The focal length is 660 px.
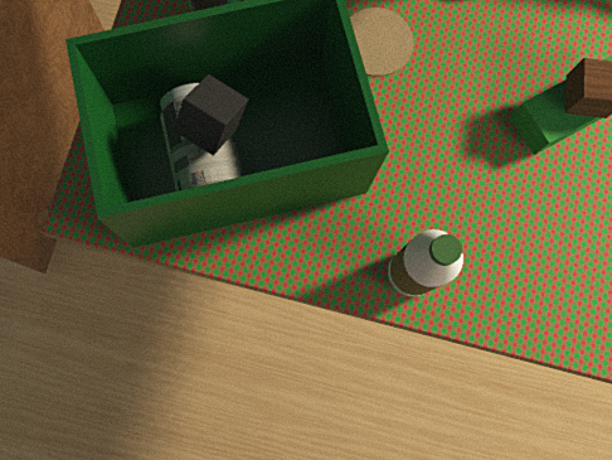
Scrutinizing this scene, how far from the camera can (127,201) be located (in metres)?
0.800

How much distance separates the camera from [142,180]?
0.830 m

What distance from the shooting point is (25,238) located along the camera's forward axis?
1.470 meters

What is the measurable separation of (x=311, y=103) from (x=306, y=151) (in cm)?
6.6

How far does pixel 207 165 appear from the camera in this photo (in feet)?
2.471

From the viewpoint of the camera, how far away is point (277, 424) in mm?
1601

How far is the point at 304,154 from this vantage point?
84.8 centimetres

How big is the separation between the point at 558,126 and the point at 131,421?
1.202 meters

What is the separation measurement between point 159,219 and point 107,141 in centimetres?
12.0

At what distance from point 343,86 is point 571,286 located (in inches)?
14.63

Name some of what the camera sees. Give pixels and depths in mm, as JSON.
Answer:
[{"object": "block", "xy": [209, 115], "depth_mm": 693}, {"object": "bottle", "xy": [426, 262], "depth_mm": 686}]

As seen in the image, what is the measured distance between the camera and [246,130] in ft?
2.789

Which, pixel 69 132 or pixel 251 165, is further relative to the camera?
pixel 69 132

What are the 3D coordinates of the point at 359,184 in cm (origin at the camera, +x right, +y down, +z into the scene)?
(6.3, -5.4, 78.7)

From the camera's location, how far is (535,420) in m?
1.633

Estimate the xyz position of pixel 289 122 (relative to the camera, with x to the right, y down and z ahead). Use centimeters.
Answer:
(-2.2, -13.9, 85.5)
